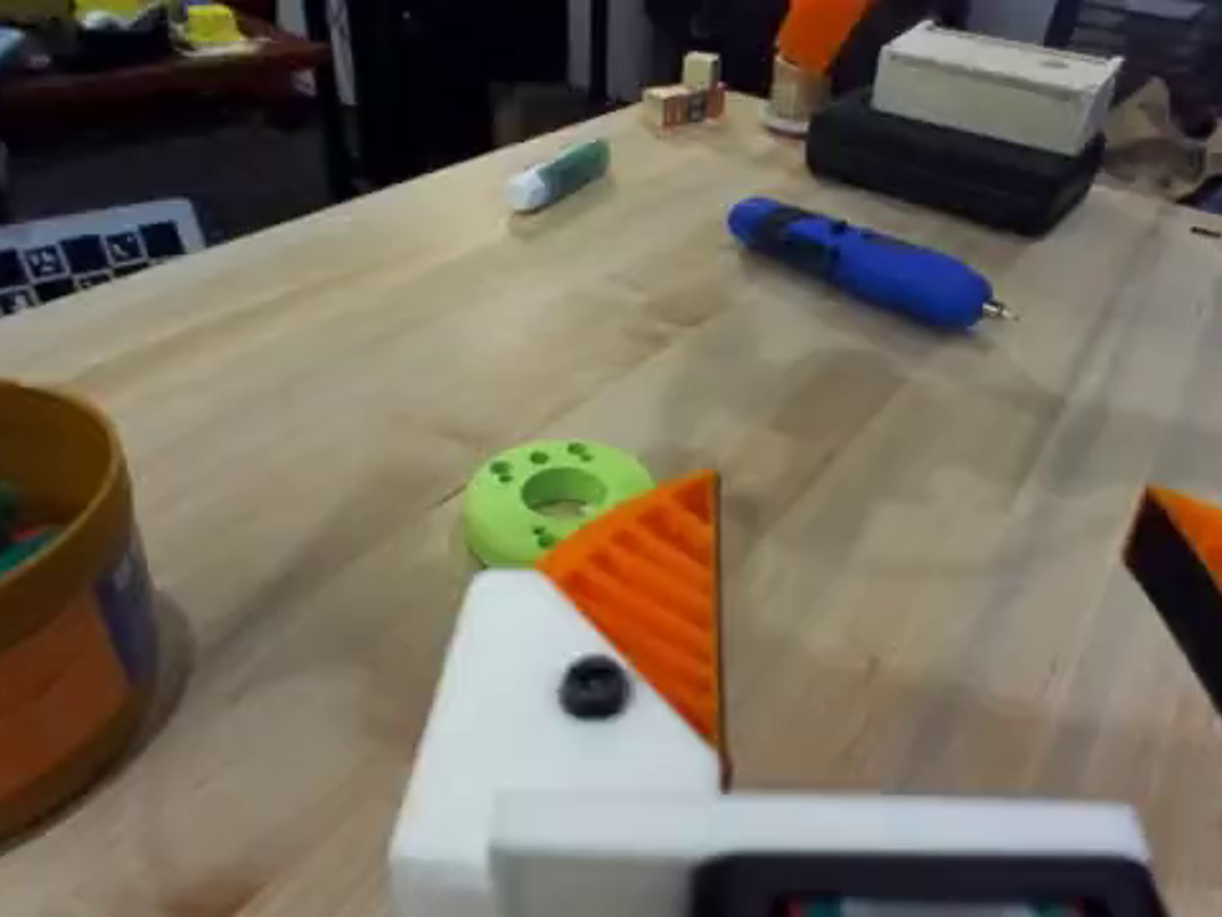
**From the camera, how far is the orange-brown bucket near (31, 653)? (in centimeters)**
About 26 centimeters.

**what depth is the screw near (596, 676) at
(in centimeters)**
About 13 centimeters.

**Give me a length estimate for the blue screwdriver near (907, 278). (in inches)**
About 8 inches.

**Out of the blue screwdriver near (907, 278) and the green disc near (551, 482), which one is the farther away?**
The blue screwdriver.

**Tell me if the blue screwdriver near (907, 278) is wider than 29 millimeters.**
Yes.

